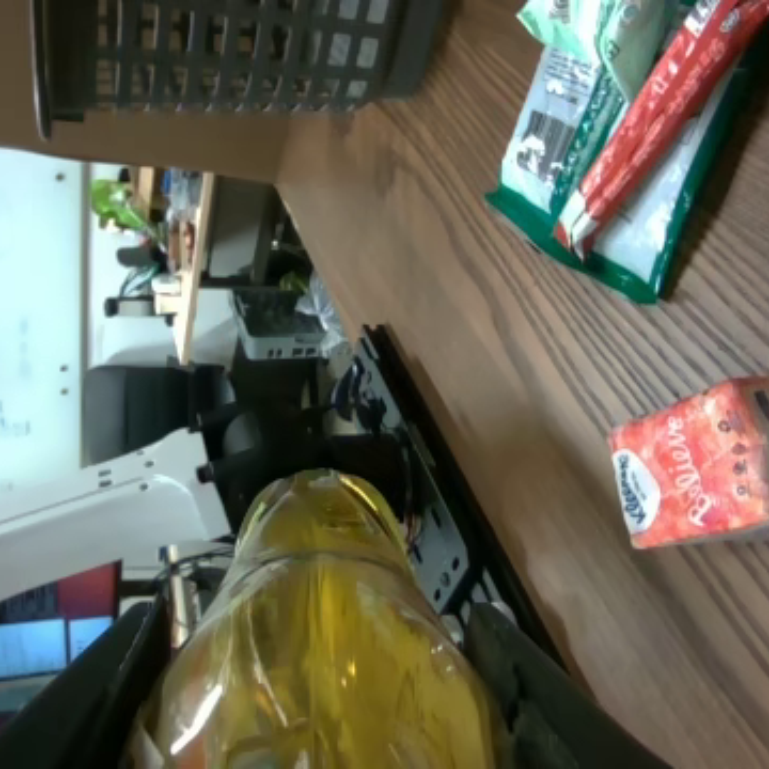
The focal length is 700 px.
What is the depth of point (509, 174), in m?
0.397
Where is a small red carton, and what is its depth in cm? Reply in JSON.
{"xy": [708, 466], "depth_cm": 26.1}
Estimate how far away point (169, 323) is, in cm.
254.5
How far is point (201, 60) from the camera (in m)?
0.467
